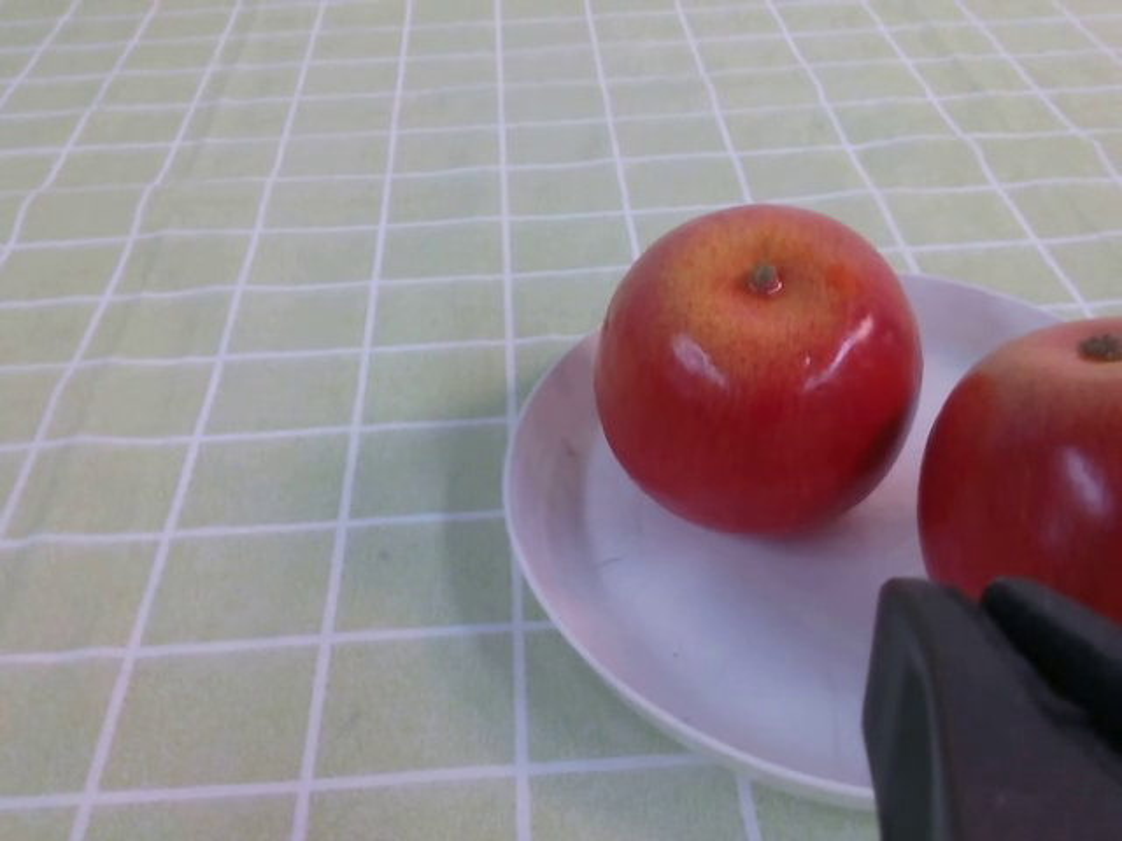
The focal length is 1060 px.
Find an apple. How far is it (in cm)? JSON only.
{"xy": [758, 367], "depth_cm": 23.3}
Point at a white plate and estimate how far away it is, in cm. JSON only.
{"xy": [733, 640], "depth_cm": 25.8}
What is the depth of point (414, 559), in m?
0.286
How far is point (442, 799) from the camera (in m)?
0.234
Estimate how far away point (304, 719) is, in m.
0.251
